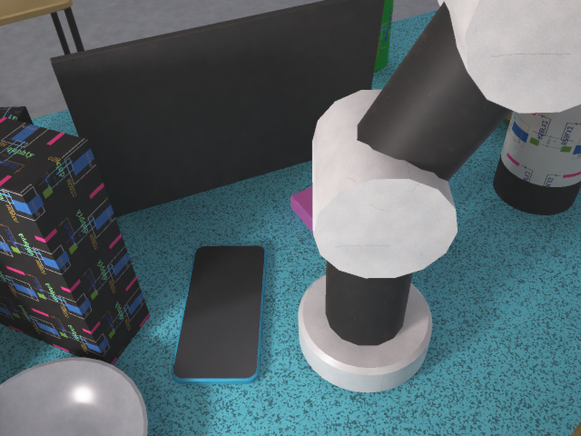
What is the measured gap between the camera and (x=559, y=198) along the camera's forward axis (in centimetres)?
57.2

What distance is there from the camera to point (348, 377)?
43.2cm

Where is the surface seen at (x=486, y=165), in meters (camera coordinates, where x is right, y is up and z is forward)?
(0.233, 0.062, 0.652)

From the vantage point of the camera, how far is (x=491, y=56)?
0.248 metres

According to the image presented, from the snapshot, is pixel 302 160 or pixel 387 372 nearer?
pixel 387 372

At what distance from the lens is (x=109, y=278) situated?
435mm

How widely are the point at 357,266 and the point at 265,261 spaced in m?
0.206

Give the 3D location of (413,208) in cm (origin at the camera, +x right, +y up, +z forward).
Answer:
(7.1, 0.5, 31.5)

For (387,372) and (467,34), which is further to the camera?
(387,372)

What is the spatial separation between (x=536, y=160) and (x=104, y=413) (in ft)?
1.515

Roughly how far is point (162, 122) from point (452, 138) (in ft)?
1.070

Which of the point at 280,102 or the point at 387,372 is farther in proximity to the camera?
the point at 280,102

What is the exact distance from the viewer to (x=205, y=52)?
501 mm

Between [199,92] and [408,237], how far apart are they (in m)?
0.288

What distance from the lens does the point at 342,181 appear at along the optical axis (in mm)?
312

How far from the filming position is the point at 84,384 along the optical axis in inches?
17.42

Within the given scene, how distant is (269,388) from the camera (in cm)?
45.3
